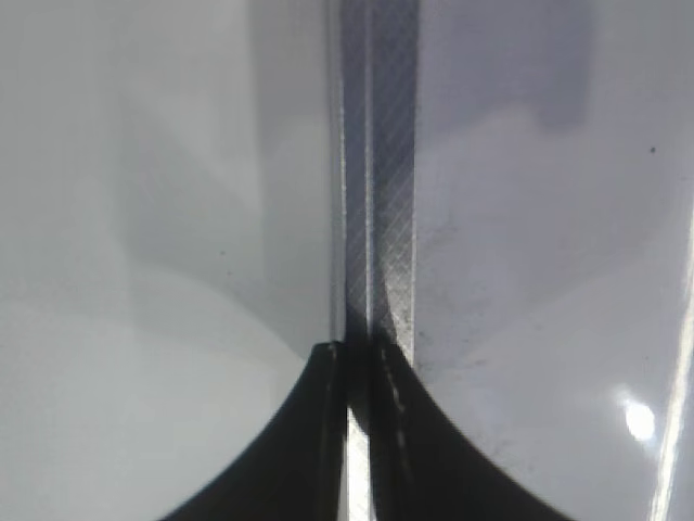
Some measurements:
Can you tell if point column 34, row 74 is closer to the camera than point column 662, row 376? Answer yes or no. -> yes
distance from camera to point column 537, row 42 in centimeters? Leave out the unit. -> 11.2
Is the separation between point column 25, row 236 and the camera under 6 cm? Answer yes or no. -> no
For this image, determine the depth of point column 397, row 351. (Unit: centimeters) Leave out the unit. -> 11.1
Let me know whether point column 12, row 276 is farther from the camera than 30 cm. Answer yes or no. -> no
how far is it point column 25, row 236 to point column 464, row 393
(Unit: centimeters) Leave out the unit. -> 10.9
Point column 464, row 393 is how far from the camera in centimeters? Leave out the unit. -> 12.9
